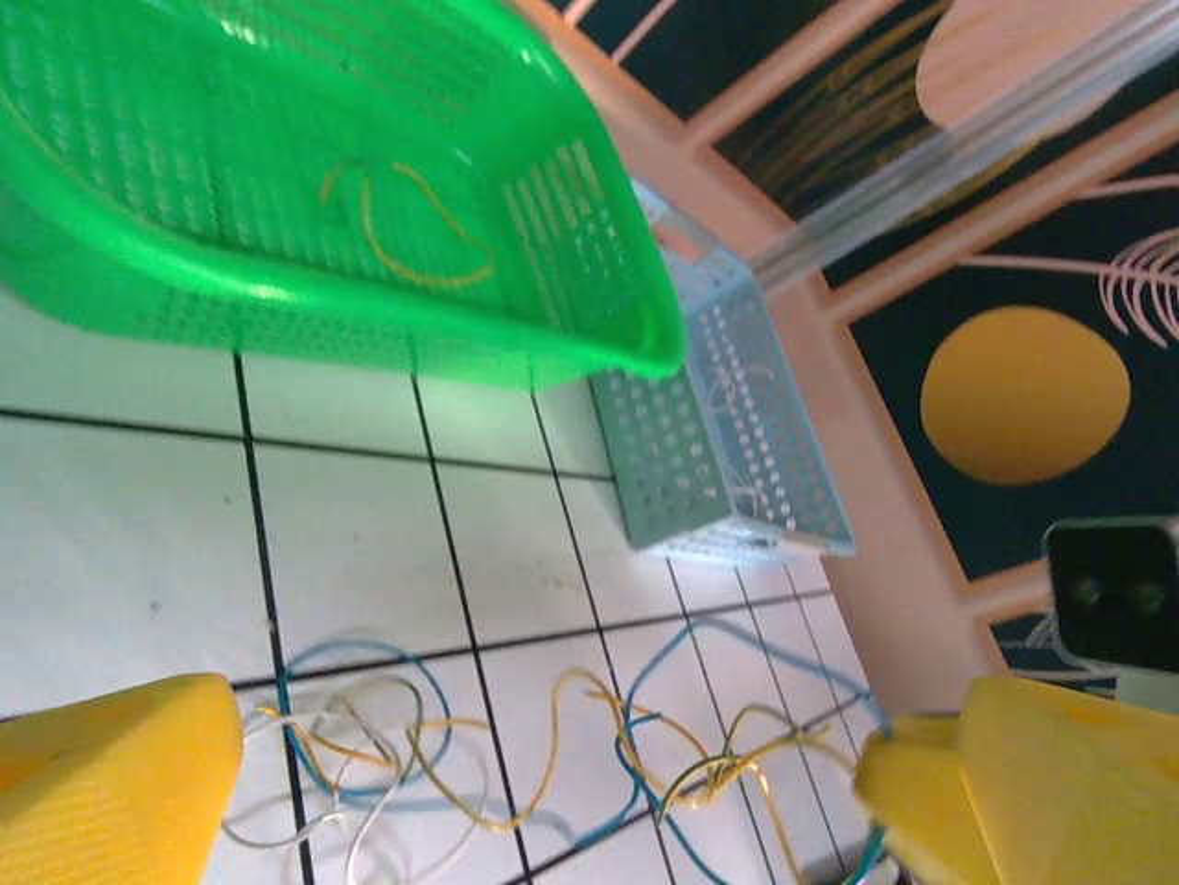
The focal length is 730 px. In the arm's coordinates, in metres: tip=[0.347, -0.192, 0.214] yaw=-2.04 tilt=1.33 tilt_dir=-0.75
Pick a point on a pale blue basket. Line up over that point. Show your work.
Pale blue basket: pixel (710, 443)
Where the gripper would land: below the image
Offset right in the image ≈ 0.229 m
Offset up in the image ≈ 0.272 m
Image right, in the arm's axes = (cos(yaw), sin(yaw)) = (cos(-2.04), sin(-2.04)) = (-0.452, -0.892)
Image up, in the arm's axes = (-sin(yaw), cos(yaw)) = (0.892, -0.452)
Move = offset right × image right + offset up × image up = 0.229 × (-0.452, -0.892) + 0.272 × (0.892, -0.452) = (0.139, -0.327) m
Target = tip + move = (0.347, -0.192) + (0.139, -0.327) = (0.486, -0.519) m
Distance to move = √(0.139² + (-0.327)²) = 0.355 m
Lined up before moving (within 0.02 m)? 0.355 ≥ 0.02, so no
